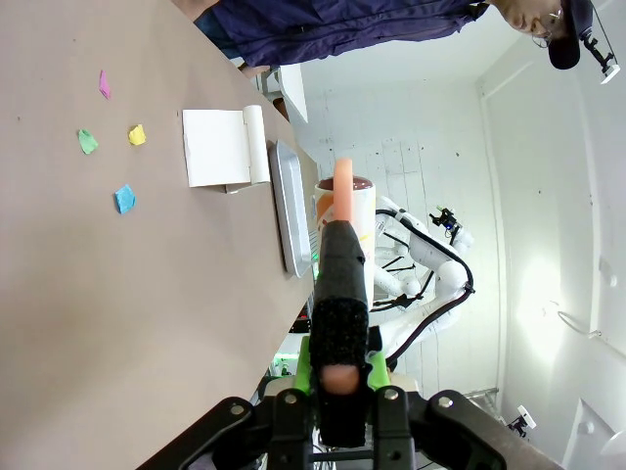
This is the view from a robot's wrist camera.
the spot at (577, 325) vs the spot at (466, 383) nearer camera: The spot at (577, 325)
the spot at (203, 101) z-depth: 49 centimeters
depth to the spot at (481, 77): 332 centimeters
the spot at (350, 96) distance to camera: 389 centimeters
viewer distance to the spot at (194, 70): 45 centimeters
